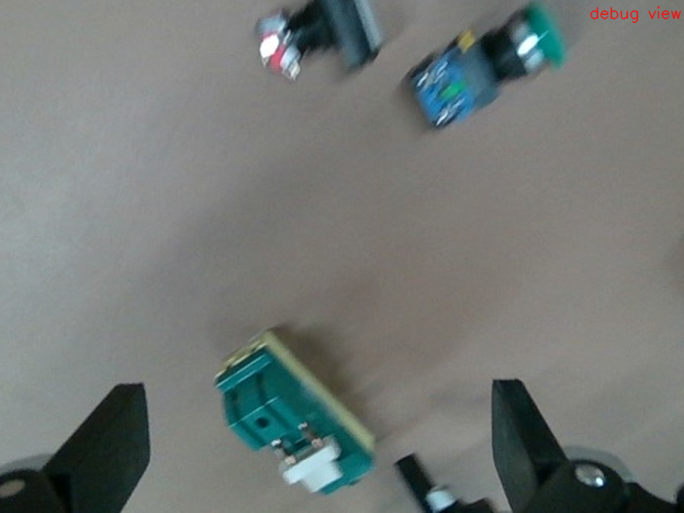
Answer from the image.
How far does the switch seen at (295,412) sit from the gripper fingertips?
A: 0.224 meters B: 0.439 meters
A: 0.224 meters
